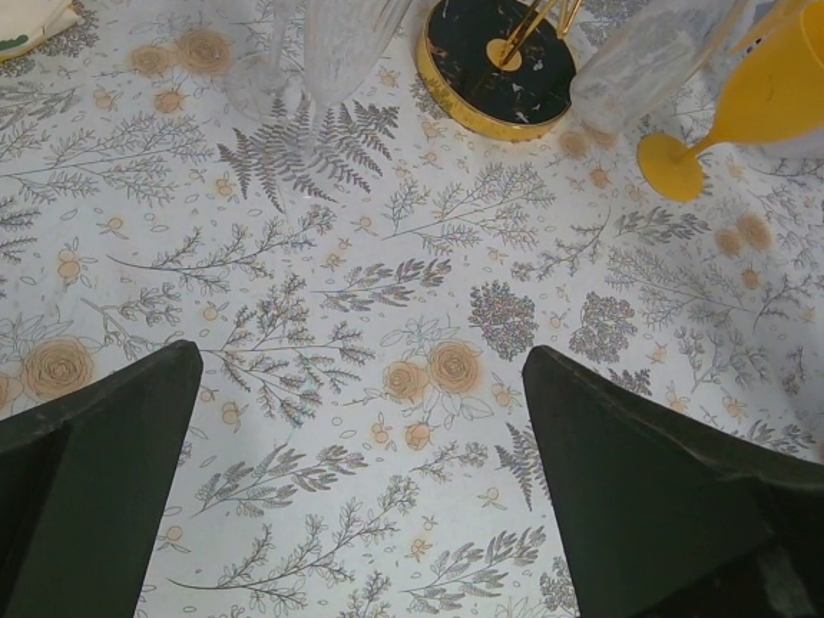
the yellow goblet/the patterned cloth seen at [96, 222] closer to jaws = the patterned cloth
